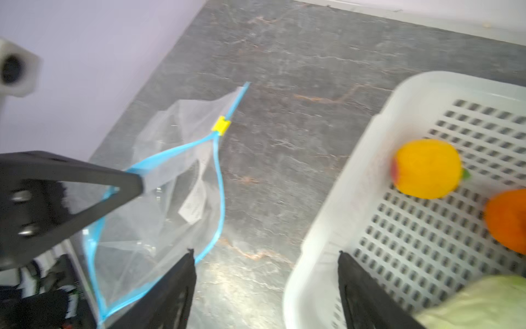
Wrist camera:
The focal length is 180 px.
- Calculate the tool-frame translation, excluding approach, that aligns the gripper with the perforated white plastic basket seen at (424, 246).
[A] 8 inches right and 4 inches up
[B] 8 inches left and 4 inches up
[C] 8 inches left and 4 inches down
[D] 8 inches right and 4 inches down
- D
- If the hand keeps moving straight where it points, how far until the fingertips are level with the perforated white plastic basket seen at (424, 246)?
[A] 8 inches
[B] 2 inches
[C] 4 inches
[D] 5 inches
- C
